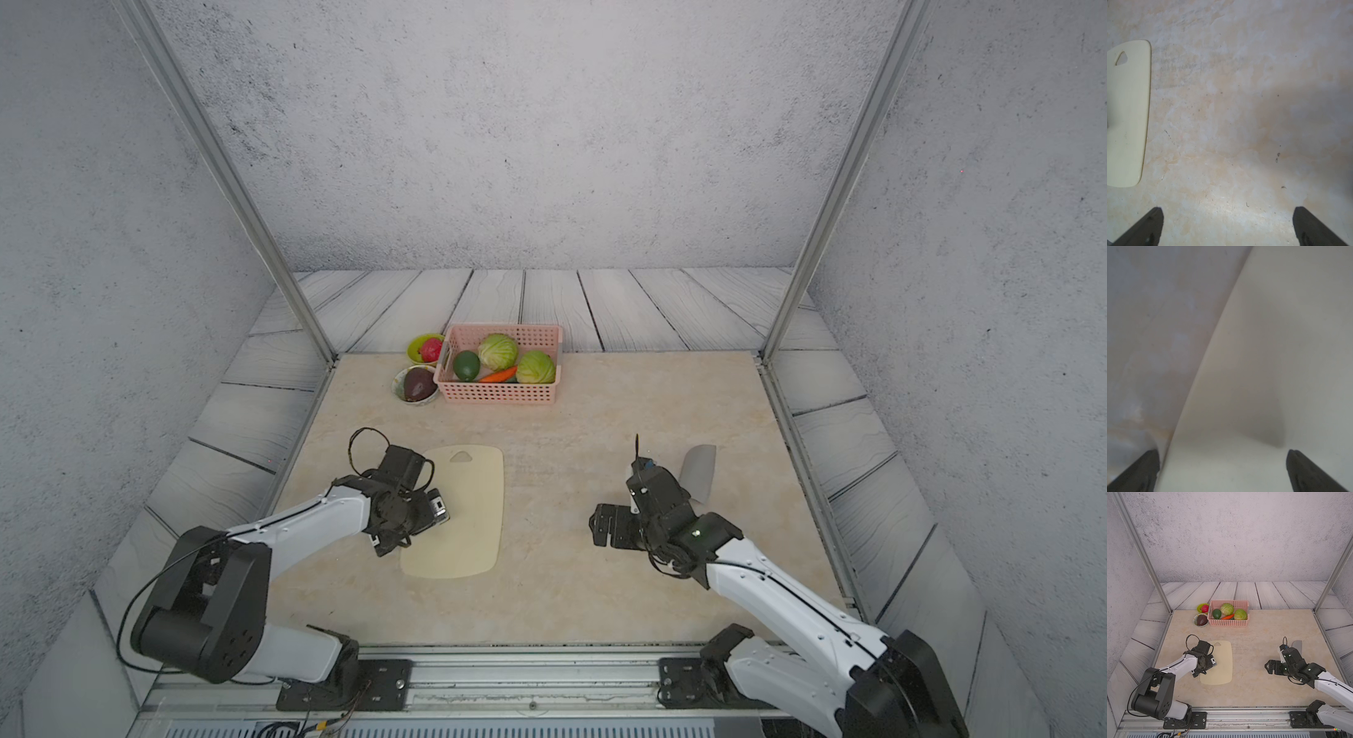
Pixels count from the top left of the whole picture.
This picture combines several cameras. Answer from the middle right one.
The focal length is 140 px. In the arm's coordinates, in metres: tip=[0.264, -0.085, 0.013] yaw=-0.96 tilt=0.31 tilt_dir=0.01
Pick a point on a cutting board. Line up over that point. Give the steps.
Cutting board: at (1294, 352)
Where the gripper would land: (1216, 448)
Gap right in the picture ≈ 0.051 m
Gap up in the picture ≈ 0.062 m
Picture right, in the arm's axes = (cos(yaw), sin(yaw)) = (cos(-0.96), sin(-0.96)) = (0.574, -0.819)
Picture up, in the arm's axes = (-sin(yaw), cos(yaw)) = (0.819, 0.574)
Move = gap right × picture right + gap up × picture up = 0.051 × (0.574, -0.819) + 0.062 × (0.819, 0.574) = (0.080, -0.006) m
Goal = tip + move = (0.264, -0.085) + (0.080, -0.006) = (0.344, -0.091) m
Distance to move = √(0.080² + (-0.006)²) = 0.080 m
Lined up already (within 0.02 m)? 0.080 ≥ 0.02, so no
